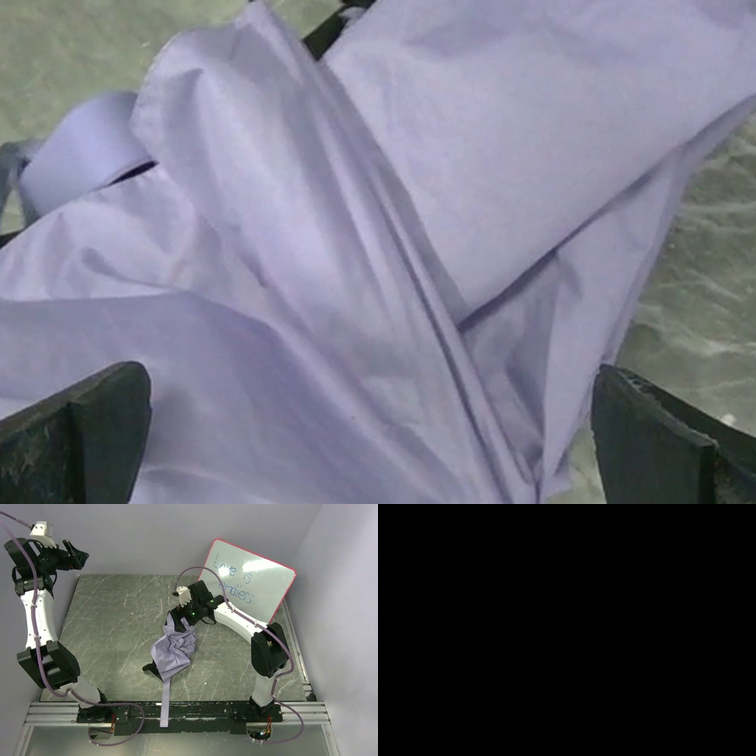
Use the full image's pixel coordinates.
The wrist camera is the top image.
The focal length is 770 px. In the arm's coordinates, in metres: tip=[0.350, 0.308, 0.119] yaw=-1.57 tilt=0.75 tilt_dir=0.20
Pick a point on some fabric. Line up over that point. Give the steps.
Fabric: at (378, 255)
Spot straight below the gripper: (393, 352)
Gap right in the image: about -0.004 m
Gap up in the image: about 0.021 m
Image right, in the arm's axes = (cos(yaw), sin(yaw)) = (cos(-1.57), sin(-1.57)) = (0.001, -1.000)
Image up, in the arm's axes = (-sin(yaw), cos(yaw)) = (1.000, 0.001)
Move = gap right * image right + gap up * image up = -0.004 * (0.001, -1.000) + 0.021 * (1.000, 0.001) = (0.021, 0.004) m
Goal = tip + move = (0.350, 0.308) + (0.021, 0.004) = (0.371, 0.312) m
Distance to move = sqrt(0.021^2 + 0.004^2) = 0.021 m
Already lined up (within 0.02 m)? 0.021 >= 0.02, so no
